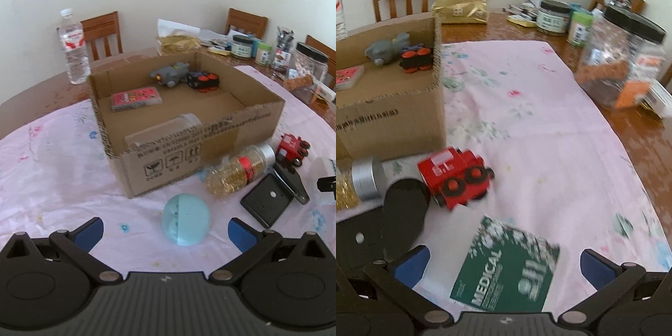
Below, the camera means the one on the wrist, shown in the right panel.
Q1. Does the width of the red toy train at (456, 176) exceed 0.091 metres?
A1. no

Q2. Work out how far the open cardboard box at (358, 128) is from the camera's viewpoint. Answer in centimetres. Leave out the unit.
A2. 16.2

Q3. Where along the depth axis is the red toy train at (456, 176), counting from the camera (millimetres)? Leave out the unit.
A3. 185

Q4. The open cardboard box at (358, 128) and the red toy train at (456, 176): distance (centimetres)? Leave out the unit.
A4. 9.7

